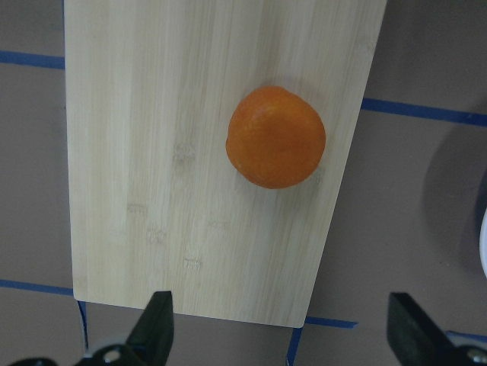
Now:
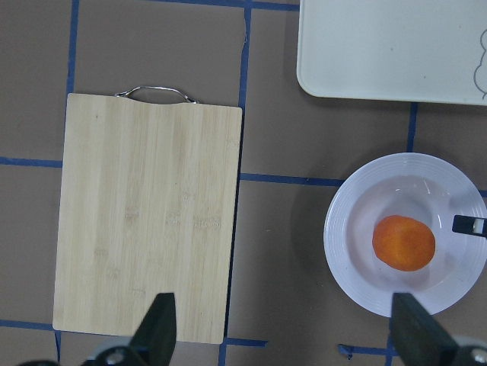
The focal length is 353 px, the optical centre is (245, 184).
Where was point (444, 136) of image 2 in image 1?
out of view
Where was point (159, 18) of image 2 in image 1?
out of view
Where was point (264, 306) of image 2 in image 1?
[363, 286]
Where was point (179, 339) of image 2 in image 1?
[246, 320]
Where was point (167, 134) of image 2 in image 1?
[248, 20]
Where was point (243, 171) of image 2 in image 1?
[368, 96]
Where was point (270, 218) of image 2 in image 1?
[397, 172]
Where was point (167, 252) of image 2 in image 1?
[236, 213]
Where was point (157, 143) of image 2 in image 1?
[230, 37]
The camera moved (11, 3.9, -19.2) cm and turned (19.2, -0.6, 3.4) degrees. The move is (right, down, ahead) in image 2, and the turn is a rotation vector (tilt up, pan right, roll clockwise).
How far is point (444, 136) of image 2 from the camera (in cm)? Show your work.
Match in image 1: out of view, so can't triangulate
Depth ≈ 49.5 cm
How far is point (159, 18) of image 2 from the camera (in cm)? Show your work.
Match in image 1: out of view, so can't triangulate
Depth ≈ 48.8 cm
